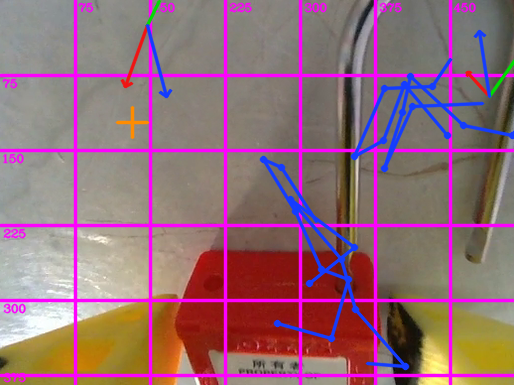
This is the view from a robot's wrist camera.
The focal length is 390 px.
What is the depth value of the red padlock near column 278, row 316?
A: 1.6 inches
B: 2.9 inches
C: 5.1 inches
B
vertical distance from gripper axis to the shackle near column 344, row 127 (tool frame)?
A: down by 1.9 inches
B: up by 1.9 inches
B
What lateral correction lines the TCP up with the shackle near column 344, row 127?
right by 0.4 inches
